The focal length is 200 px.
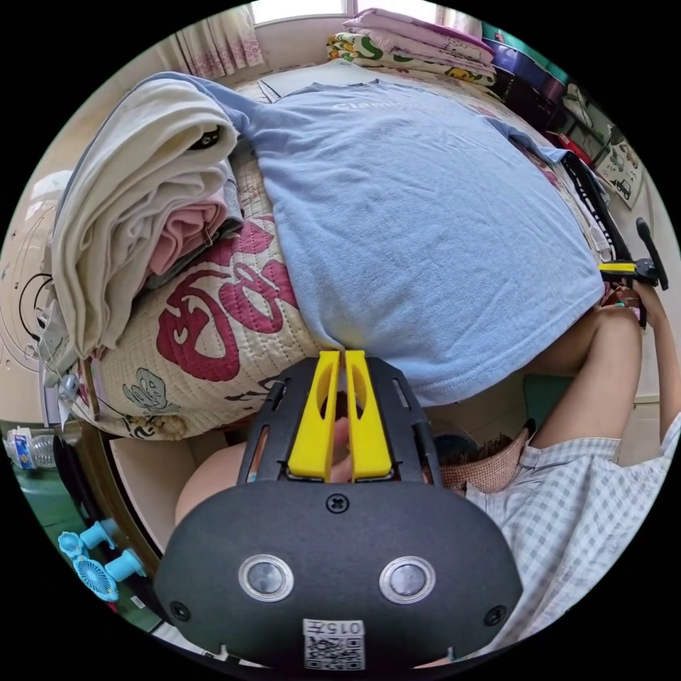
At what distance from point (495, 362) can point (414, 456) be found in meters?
0.139

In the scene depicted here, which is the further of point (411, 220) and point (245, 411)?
point (245, 411)

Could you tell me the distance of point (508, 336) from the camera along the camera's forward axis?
0.150 meters

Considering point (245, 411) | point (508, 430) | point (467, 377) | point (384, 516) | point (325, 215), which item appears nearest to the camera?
point (384, 516)

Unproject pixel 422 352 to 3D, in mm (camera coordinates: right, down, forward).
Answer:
(68, 5, 160)

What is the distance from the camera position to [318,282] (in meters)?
0.163

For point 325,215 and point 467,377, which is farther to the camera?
point 325,215

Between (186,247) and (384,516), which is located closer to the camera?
(384,516)

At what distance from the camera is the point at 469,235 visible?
166 millimetres

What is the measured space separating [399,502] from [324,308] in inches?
5.69

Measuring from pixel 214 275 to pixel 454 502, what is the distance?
0.246 meters

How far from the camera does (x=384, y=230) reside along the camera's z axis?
16.8cm

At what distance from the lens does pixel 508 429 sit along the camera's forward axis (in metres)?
0.646

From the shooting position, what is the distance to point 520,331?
0.150 m

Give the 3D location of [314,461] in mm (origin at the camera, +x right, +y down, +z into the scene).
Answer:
(-10, 40, 63)

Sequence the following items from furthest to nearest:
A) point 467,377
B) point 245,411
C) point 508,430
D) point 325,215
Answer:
point 508,430, point 245,411, point 325,215, point 467,377

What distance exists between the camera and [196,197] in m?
0.104

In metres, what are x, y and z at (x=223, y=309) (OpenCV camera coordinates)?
(-0.116, -0.037, 0.173)

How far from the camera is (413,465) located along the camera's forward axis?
6.0 cm

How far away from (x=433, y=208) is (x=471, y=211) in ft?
0.170

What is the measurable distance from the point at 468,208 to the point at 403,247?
4.48 inches

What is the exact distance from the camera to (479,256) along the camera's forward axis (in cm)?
16.3

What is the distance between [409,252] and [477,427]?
0.811 meters
